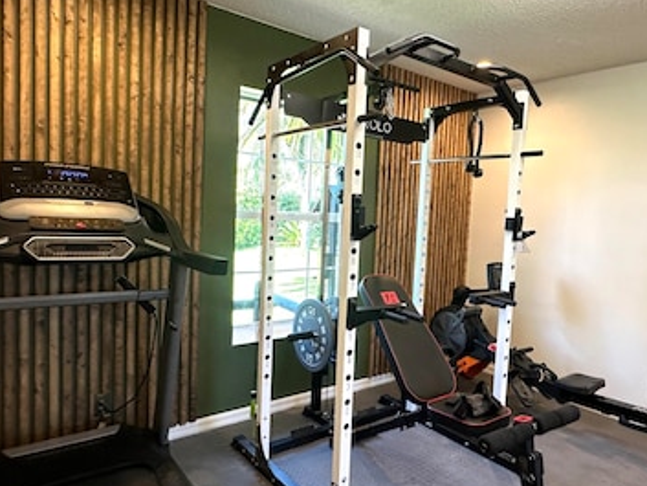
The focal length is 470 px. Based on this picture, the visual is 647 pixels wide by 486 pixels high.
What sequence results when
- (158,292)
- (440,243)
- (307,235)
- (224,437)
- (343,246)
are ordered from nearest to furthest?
(343,246) < (158,292) < (224,437) < (307,235) < (440,243)

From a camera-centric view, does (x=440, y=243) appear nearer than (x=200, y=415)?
No

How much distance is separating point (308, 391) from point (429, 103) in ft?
9.00

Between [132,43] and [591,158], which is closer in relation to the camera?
[132,43]

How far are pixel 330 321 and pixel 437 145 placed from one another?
2.29 m

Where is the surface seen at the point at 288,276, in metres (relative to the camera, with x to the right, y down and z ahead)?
(-0.23, 0.26, 3.73)

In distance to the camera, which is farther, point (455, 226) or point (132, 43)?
point (455, 226)

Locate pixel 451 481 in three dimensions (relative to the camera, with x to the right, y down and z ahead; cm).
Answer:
(75, 137, 261)

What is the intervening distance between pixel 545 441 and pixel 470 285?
183 cm

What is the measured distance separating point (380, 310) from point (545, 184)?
8.41 feet

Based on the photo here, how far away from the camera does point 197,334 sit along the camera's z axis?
3178mm

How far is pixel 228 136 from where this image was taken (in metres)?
3.19

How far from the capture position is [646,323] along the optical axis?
3.21m

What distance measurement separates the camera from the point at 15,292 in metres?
2.64

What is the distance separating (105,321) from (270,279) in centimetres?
99

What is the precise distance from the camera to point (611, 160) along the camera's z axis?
11.2 ft

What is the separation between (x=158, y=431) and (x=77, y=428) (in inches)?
18.3

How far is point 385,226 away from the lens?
160 inches

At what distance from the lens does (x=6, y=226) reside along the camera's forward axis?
214cm

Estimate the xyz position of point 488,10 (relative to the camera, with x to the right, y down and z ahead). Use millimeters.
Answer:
(980, -1358, 2664)

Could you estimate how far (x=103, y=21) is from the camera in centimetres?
275

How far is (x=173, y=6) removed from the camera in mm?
2936

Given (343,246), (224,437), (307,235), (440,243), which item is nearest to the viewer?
(343,246)
